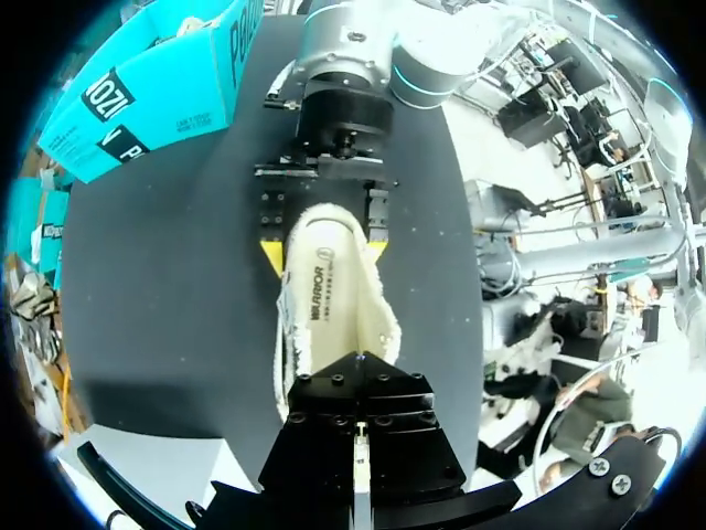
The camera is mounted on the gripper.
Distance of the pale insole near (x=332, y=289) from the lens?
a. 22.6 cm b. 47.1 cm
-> a
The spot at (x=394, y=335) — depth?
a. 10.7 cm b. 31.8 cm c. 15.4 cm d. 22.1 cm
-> c
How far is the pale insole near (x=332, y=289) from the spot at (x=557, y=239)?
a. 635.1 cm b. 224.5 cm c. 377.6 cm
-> b
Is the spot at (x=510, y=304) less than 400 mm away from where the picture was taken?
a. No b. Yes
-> a
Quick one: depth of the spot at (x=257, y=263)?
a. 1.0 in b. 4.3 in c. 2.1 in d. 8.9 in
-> d
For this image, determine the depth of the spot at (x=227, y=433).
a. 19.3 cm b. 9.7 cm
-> a
